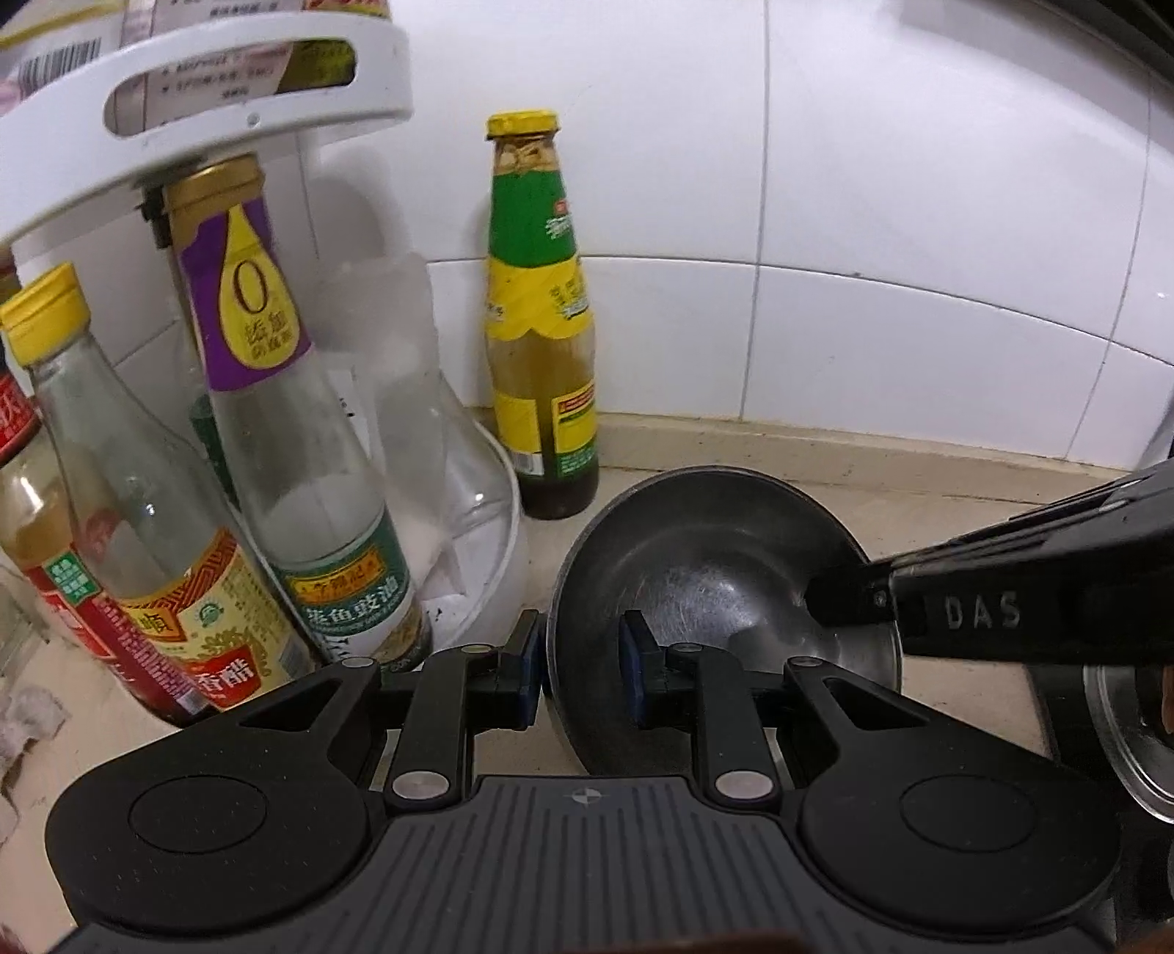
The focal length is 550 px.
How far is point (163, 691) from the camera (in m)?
0.202
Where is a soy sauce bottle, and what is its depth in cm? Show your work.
Location: (540, 326)
Edges: (485, 319), (590, 311)
Size in pixels = √((590 - 485)² + (319 - 311)²) = 105 px
Actual size ≈ 6.1 cm
Distance from the camera = focal length × actual size / size in pixels = 550 × 6.1 / 105 = 32.0 cm
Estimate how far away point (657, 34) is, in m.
0.239
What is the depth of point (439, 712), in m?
0.078
